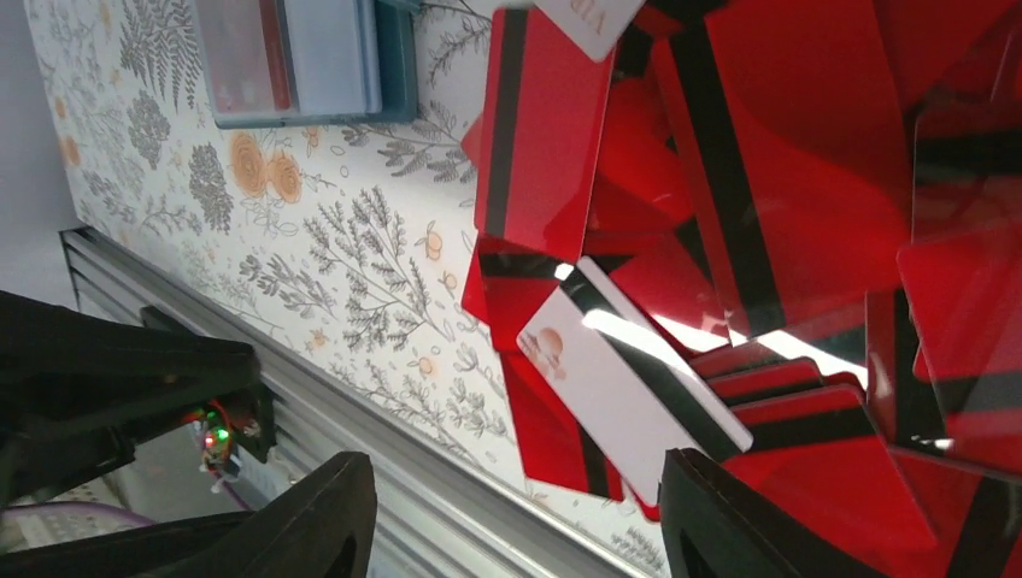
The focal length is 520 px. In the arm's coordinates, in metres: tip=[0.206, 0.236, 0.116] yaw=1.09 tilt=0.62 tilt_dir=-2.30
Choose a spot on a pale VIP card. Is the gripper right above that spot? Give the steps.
Pale VIP card: pixel (647, 410)
Where the gripper would land: (699, 318)
Gap right in the picture ≈ -0.015 m
Gap up in the picture ≈ -0.037 m
Picture right, in the arm's axes = (cos(yaw), sin(yaw)) = (cos(1.09), sin(1.09)) = (0.462, 0.887)
Picture up, in the arm's axes = (-sin(yaw), cos(yaw)) = (-0.887, 0.462)
Move = gap right × picture right + gap up × picture up = -0.015 × (0.462, 0.887) + (-0.037) × (-0.887, 0.462) = (0.026, -0.030) m
Target = tip + move = (0.206, 0.236) + (0.026, -0.030) = (0.232, 0.206) m
Length of the move = √(0.026² + (-0.030)²) = 0.040 m
Lined up (within 0.02 m)? 0.040 ≥ 0.02, so no
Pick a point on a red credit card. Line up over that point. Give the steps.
Red credit card: pixel (547, 84)
Where the gripper would land: (699, 318)
Gap right in the picture ≈ -0.061 m
Gap up in the picture ≈ 0.078 m
Picture right, in the arm's axes = (cos(yaw), sin(yaw)) = (cos(1.09), sin(1.09)) = (0.462, 0.887)
Picture up, in the arm's axes = (-sin(yaw), cos(yaw)) = (-0.887, 0.462)
Move = gap right × picture right + gap up × picture up = -0.061 × (0.462, 0.887) + 0.078 × (-0.887, 0.462) = (-0.097, -0.018) m
Target = tip + move = (0.206, 0.236) + (-0.097, -0.018) = (0.109, 0.218) m
Length of the move = √((-0.097)² + (-0.018)²) = 0.099 m
Lined up already (within 0.02 m)? 0.099 ≥ 0.02, so no
